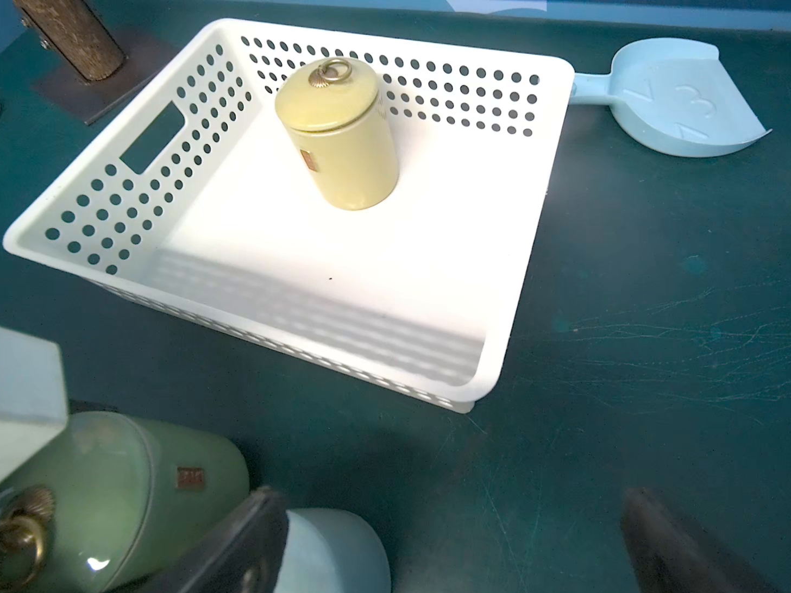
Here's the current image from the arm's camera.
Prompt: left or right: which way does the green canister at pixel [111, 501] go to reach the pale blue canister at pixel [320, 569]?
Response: right

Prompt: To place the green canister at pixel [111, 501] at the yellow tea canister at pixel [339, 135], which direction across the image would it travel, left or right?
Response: right

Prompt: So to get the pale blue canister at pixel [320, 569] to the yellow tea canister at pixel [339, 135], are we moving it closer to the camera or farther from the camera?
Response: farther

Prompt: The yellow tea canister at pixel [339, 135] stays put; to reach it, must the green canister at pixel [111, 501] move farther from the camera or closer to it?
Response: farther

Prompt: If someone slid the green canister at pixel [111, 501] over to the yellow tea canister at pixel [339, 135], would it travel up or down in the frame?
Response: up

